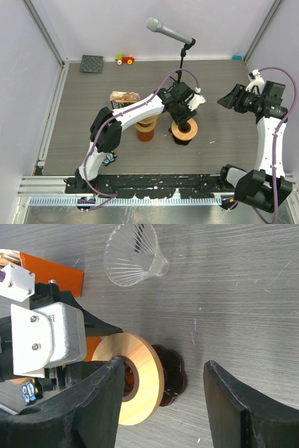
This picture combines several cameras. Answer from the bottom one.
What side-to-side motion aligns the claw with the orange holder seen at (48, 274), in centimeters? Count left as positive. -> 21.1
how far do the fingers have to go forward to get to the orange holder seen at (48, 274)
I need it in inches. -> 11.5
